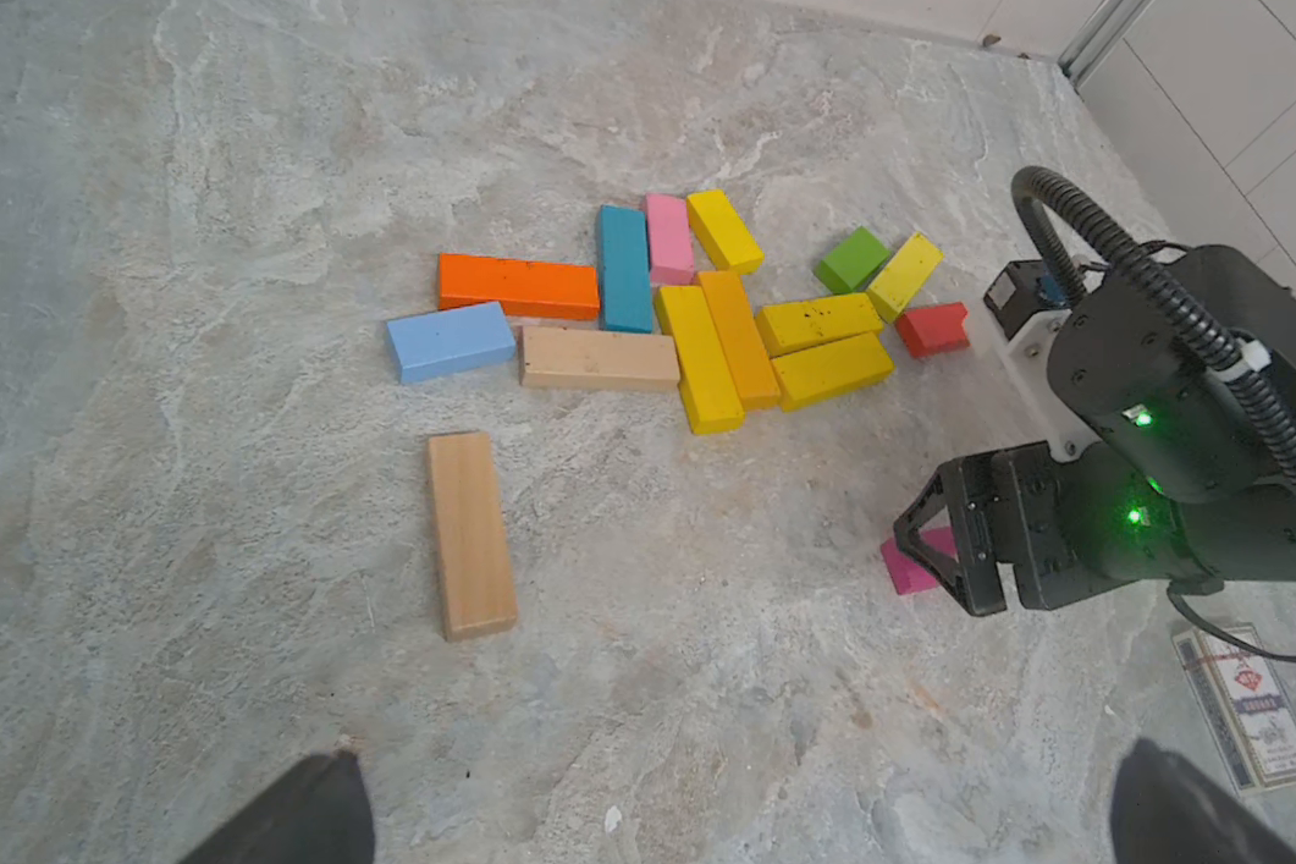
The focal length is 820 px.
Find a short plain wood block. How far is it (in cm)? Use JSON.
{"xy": [563, 358], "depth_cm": 43.8}
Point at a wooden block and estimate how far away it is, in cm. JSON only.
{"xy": [474, 551], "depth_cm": 36.3}
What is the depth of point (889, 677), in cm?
42.2
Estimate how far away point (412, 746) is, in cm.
32.2
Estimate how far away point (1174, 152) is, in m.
0.894
